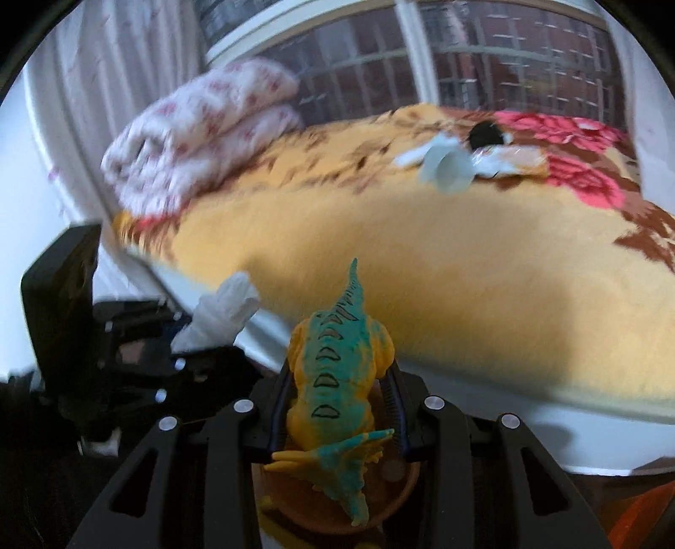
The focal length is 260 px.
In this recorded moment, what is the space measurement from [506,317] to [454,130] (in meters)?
0.509

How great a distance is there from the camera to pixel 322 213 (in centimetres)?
26.8

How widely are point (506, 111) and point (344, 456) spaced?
92.3cm

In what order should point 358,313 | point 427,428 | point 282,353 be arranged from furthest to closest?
point 282,353 > point 358,313 > point 427,428

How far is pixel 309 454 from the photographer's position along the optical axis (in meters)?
0.067

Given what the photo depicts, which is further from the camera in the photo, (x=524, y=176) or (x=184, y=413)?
(x=524, y=176)

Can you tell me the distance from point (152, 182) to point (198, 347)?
0.624m

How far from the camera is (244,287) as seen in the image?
17.0 centimetres

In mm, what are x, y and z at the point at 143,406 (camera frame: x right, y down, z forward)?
(-111, 64, 104)

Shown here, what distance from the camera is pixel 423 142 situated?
0.414 metres

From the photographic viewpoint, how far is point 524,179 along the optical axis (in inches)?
10.61

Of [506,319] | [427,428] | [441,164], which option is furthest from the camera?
[441,164]

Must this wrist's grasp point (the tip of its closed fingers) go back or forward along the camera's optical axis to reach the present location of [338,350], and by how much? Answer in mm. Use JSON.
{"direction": "back", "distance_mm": 37}

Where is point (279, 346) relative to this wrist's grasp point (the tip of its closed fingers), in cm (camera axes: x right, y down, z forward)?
(-11.6, 6.4, 34.2)

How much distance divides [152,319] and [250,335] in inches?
14.31

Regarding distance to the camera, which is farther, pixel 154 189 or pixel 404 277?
pixel 154 189

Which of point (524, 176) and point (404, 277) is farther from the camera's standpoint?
point (524, 176)

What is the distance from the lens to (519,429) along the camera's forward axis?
58mm

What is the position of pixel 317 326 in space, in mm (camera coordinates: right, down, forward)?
(-9, 13, 101)

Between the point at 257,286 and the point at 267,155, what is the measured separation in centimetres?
50.8

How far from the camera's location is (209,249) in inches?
11.70

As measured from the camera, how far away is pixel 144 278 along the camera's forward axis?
735mm

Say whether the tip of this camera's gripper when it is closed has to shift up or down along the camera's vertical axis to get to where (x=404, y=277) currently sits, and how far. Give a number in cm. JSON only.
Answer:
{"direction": "up", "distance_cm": 4.7}

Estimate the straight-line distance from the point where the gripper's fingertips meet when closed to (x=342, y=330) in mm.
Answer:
38

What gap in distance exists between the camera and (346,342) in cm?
9.5

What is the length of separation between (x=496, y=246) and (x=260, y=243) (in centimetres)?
22.2

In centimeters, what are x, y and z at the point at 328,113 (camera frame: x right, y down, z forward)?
(-4.9, -71.7, 85.5)
